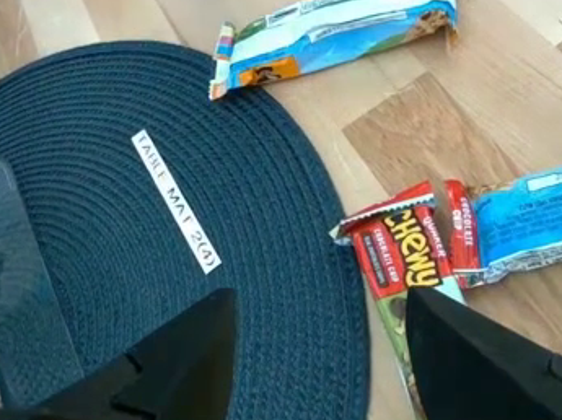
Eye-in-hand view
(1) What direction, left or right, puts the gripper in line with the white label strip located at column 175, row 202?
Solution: left
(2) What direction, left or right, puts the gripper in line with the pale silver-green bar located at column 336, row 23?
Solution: right
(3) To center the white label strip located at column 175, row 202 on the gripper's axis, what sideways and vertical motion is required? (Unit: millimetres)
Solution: 61 millimetres to the left; 26 millimetres down
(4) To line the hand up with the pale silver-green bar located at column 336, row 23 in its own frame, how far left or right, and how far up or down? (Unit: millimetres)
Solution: 17 millimetres to the right; 58 millimetres up
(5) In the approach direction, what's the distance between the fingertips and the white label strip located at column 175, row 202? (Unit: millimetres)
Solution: 154 millimetres
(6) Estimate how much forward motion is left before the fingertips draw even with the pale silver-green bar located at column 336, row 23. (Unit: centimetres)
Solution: 16.2 centimetres
